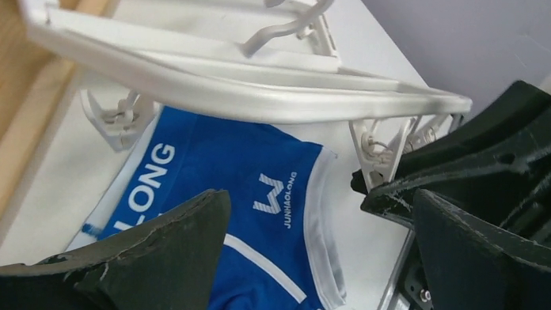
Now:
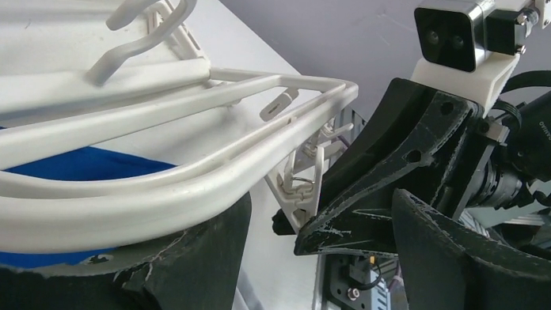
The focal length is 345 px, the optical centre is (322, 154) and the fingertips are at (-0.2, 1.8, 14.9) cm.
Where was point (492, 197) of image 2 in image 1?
out of view
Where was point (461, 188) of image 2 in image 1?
out of view
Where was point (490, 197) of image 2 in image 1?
out of view
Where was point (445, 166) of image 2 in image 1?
[539, 180]
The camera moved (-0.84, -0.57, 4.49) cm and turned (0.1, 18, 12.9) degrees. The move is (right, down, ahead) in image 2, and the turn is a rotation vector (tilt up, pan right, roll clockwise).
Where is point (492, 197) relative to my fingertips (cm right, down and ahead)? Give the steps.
Same point in image 1: out of view, so can't triangulate
Depth ~ 25.3 cm
Right of the camera = (x - centre x) * depth / focal length = (492 - 322) * 25.3 / 345 = 12.5 cm
Down from the camera = (y - centre y) * depth / focal length = (197 - 154) * 25.3 / 345 = 3.2 cm
Offset = (right, down, depth) - fingertips = (12.5, 3.2, 25.3) - (-0.2, 1.8, 14.9) = (12.7, 1.4, 10.4) cm
Between the fingers? no
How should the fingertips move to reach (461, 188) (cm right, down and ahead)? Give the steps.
Same point in image 1: out of view, so can't triangulate
Depth ~ 20.4 cm
Right of the camera = (x - centre x) * depth / focal length = (461 - 322) * 20.4 / 345 = 8.2 cm
Down from the camera = (y - centre y) * depth / focal length = (188 - 154) * 20.4 / 345 = 2.0 cm
Offset = (right, down, depth) - fingertips = (8.2, 2.0, 20.4) - (-0.2, 1.8, 14.9) = (8.4, 0.2, 5.5) cm
Between the fingers? no
